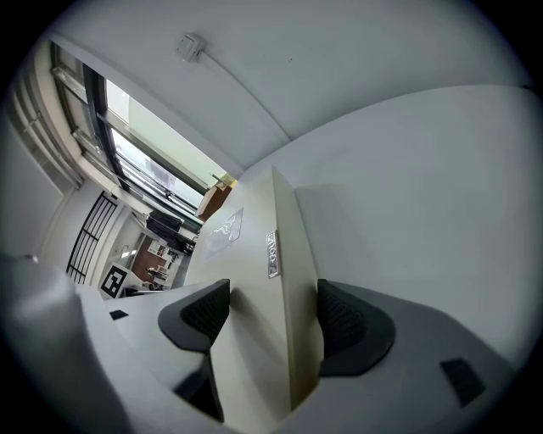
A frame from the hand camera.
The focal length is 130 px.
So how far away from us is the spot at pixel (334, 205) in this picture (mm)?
159 mm
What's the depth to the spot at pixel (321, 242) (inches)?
6 in
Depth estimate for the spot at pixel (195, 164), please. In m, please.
1.15 m
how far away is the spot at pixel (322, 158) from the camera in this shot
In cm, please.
23 cm
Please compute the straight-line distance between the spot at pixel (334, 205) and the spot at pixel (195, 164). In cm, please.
142 cm
